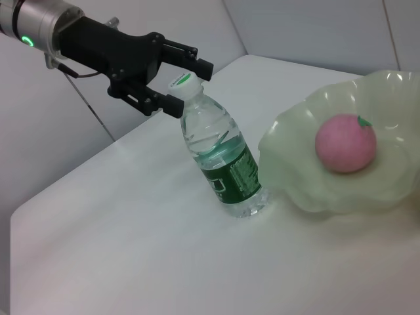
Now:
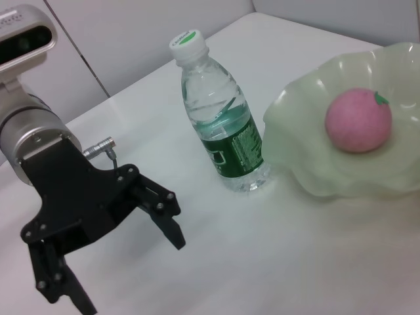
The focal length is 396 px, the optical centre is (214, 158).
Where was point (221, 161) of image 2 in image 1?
[221, 188]
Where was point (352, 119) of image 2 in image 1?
[339, 141]
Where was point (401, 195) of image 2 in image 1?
[391, 208]
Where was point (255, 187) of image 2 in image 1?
[255, 211]
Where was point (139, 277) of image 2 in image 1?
[150, 305]
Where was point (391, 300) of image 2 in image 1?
[387, 305]
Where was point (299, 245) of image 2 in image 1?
[300, 262]
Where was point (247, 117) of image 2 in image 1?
[242, 147]
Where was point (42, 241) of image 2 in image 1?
moved
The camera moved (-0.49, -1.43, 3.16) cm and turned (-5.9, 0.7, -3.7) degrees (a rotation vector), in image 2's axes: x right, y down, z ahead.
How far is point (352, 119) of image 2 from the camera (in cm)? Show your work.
Same point in image 1: (339, 141)
Lens distortion: small
Corrected for the turn = (339, 141) rotated by (5.9, -0.7, 3.7) degrees = (337, 108)
Disparity in x = 337 - 352 = -15 px
Pixels from centre = 337 - 214 = 123 px
Depth = (focal length * move right - pixels from centre * move ahead) / disparity = (396 * (-0.49) - 123 * 3.16) / (-15) = (-194.04 - 388.68) / (-15) = -582.72 / (-15) = 38.8 cm
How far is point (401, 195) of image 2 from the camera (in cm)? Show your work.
Same point in image 1: (391, 208)
Lens distortion: small
Corrected for the turn = (391, 208) rotated by (5.9, -0.7, 3.7) degrees = (381, 178)
Disparity in x = 381 - 401 = -20 px
Pixels from centre = 381 - 214 = 167 px
Depth = (focal length * move right - pixels from centre * move ahead) / disparity = (396 * (-0.49) - 167 * 3.16) / (-20) = (-194.04 - 527.72) / (-20) = -721.76 / (-20) = 36.1 cm
